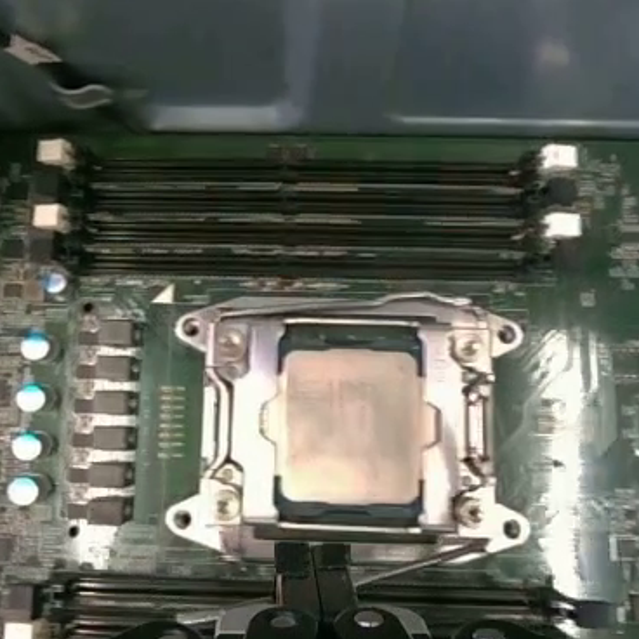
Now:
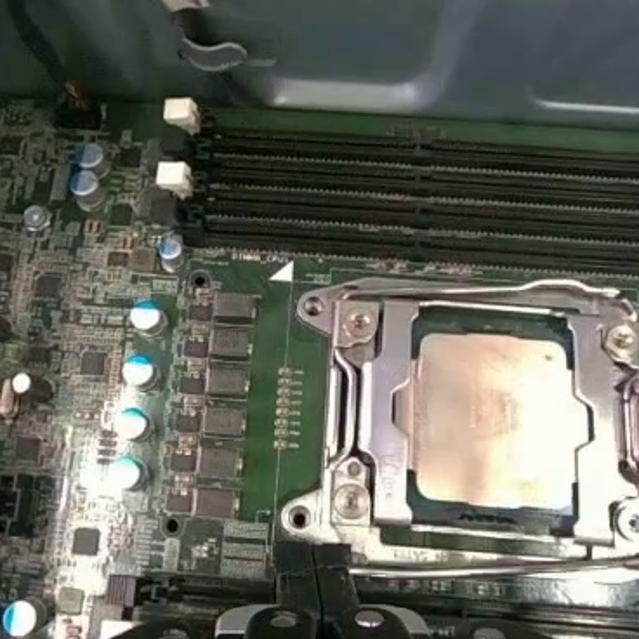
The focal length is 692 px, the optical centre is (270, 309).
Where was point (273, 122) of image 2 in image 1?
[151, 148]
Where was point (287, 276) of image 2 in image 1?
[168, 299]
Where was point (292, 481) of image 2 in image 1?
[175, 488]
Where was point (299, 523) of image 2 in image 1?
[182, 524]
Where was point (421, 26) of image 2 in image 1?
[268, 64]
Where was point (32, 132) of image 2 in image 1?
out of view
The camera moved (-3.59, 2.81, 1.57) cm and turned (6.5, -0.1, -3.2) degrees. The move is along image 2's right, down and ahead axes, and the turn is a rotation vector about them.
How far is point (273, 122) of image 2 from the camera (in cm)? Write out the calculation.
Match in image 1: (151, 148)
Lens distortion: small
Corrected for the turn = (151, 148) rotated by (-6.5, 0.1, 3.2) degrees = (161, 223)
Shift in x = 161 - 273 = -112 px
Pixels from centre = 161 - 270 = -109 px
Depth = (focal length × move right - pixels from centre × move ahead) / shift = (692 × (-3.59) - (-109) × 1.57) / (-112) = (-2484.28 - (-171.13)) / (-112) = -2313.15 / (-112) = 20.7 cm
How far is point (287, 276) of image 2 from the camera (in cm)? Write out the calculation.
Match in image 1: (168, 299)
Lens distortion: small
Corrected for the turn = (168, 299) rotated by (-6.5, 0.1, 3.2) degrees = (167, 372)
Shift in x = 167 - 287 = -120 px
Pixels from centre = 167 - 270 = -103 px
Depth = (focal length × move right - pixels from centre × move ahead) / shift = (692 × (-3.59) - (-103) × 1.57) / (-120) = (-2484.28 - (-161.71)) / (-120) = -2322.57 / (-120) = 19.4 cm
